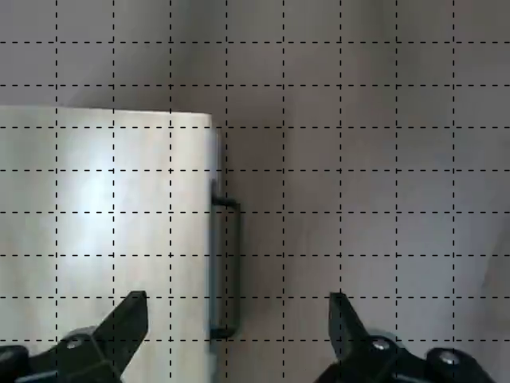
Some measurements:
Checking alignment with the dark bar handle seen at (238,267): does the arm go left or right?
left

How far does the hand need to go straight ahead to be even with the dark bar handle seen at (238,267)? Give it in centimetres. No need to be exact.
34 cm

